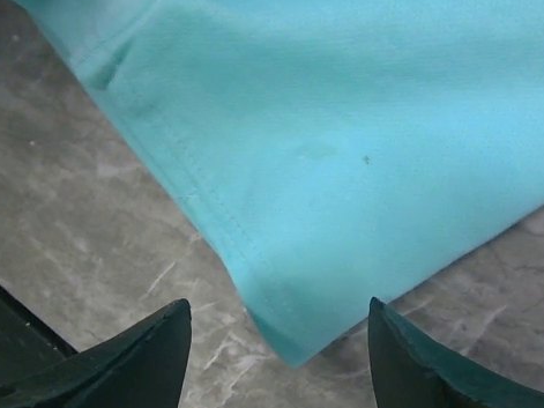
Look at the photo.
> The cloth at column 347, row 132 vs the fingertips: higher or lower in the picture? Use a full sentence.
In the picture, the cloth at column 347, row 132 appears higher than the fingertips.
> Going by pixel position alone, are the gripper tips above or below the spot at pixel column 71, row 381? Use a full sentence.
The gripper tips appear above the spot at pixel column 71, row 381 in the image.
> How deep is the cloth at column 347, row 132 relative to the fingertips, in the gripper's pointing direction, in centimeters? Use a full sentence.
The forward distance from the fingertips along the approach axis to the cloth at column 347, row 132 is 5.3 cm.
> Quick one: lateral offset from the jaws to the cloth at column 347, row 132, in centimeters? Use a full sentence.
The lateral move that lines the hand up with the cloth at column 347, row 132 is 2.3 cm to the right.
